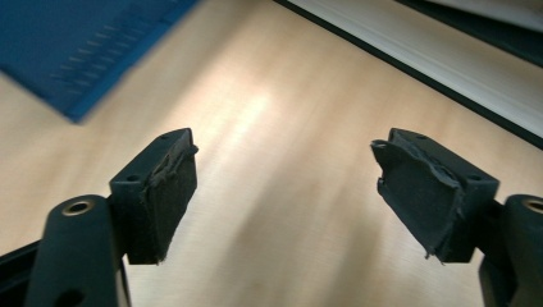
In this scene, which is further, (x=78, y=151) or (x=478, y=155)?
(x=78, y=151)

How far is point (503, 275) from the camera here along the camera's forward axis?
0.199ft

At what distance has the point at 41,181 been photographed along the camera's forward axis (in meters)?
0.146

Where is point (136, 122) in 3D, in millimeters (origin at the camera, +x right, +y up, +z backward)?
(-75, 18, -155)

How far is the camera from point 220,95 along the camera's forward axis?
15.5 centimetres

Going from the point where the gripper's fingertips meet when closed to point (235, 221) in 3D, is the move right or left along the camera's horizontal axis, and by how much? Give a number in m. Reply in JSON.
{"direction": "left", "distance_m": 0.021}

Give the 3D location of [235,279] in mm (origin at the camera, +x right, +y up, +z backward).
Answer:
(-15, -52, -116)

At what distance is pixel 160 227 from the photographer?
7.6 centimetres

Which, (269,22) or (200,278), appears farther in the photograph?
(269,22)

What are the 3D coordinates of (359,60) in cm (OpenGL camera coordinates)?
(4.8, 5.1, -15.3)

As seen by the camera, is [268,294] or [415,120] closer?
[268,294]

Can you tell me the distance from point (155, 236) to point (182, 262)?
55mm

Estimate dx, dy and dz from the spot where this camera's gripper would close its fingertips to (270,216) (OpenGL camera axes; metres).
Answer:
(-0.005, -0.033, -0.017)

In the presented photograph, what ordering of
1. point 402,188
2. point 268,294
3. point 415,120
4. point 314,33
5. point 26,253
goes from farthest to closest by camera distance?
point 314,33 → point 415,120 → point 268,294 → point 402,188 → point 26,253

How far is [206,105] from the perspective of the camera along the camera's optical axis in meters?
0.153

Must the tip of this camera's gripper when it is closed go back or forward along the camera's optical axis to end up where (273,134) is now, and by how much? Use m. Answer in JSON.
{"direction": "forward", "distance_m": 0.033}

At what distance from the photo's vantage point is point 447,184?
0.070 meters

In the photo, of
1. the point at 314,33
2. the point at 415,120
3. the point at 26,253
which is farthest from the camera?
the point at 314,33

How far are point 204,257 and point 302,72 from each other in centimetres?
10.8

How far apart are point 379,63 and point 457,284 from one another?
0.110 metres

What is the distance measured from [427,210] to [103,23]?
6.89 inches

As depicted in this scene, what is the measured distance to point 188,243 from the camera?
124 mm

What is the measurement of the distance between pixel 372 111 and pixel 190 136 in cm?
9.0

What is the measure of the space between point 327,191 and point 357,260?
0.031 meters

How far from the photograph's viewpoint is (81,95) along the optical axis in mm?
157

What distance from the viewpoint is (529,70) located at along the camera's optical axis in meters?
0.112

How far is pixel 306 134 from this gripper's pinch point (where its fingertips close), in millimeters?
34
